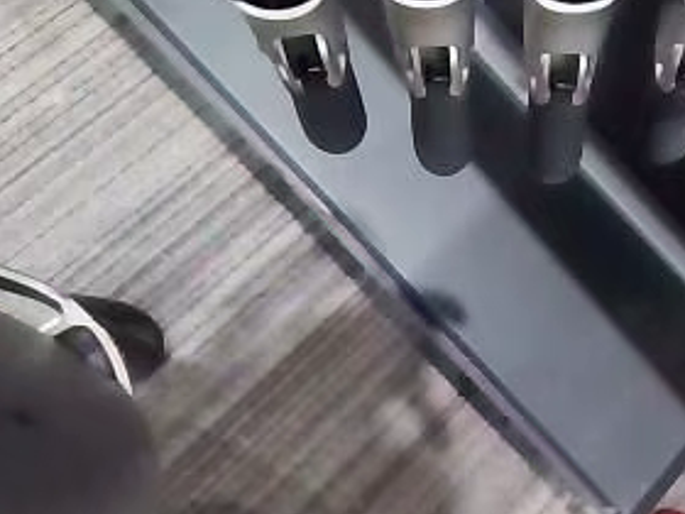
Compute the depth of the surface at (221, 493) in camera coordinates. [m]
about 0.606 m

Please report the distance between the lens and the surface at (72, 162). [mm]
about 631 mm

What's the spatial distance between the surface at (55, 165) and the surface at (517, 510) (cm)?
about 44.7 cm

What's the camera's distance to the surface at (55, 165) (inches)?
about 24.2 in

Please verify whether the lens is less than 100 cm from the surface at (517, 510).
yes

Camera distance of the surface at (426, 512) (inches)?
about 24.2 in

